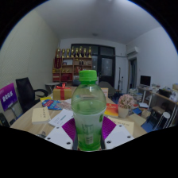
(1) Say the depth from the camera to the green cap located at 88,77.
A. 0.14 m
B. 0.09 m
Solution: B
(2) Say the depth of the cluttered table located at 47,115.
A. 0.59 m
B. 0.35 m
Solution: B
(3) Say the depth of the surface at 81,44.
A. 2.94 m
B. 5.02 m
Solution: A
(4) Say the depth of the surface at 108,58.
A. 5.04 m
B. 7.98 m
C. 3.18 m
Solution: C
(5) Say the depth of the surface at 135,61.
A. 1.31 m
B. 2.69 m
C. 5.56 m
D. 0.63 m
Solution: B
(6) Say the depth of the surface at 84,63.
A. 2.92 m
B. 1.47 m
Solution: A
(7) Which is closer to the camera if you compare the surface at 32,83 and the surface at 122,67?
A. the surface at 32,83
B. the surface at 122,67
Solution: A
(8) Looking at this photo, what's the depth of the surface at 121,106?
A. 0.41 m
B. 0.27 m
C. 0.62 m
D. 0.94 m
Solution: A
